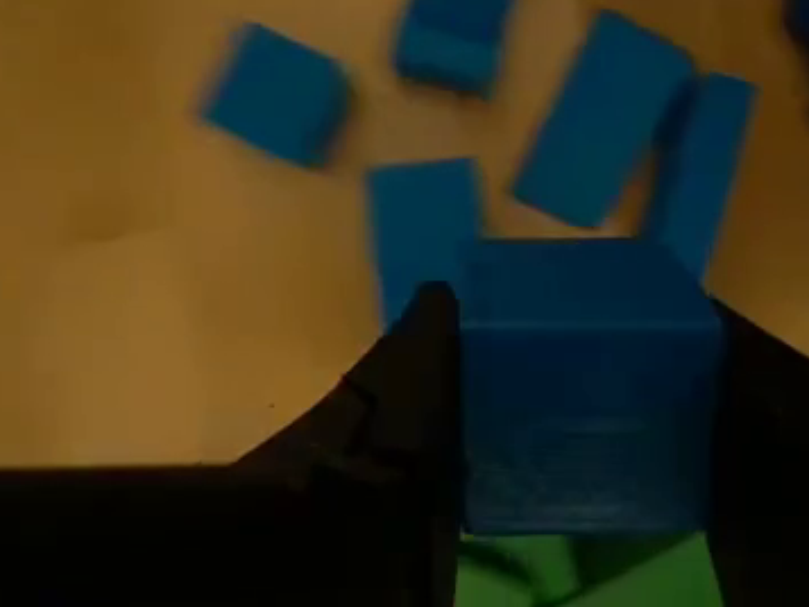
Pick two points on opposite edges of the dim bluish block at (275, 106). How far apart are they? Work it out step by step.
Actual span ~ 2.9 cm
Endpoints: (257, 146), (305, 46)
Apparent span = sqrt((305 - 257)**2 + (146 - 46)**2) = 111 px
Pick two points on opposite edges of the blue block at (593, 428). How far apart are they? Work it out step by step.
Actual span ~ 4.0 cm
Endpoints: (590, 241), (595, 531)
Apparent span = sqrt((595 - 590)**2 + (531 - 241)**2) = 290 px
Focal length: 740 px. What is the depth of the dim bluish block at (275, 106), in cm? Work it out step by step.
Depth = focal length * actual span / apparent span = 740 * 2.9 / 111 = 19.3 cm
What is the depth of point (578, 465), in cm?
8.5
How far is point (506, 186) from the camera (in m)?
0.225
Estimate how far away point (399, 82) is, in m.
0.223
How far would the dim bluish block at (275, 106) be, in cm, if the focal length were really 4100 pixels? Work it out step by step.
Depth = focal length * actual span / apparent span = 4100 * 2.9 / 111 = 107.1 cm
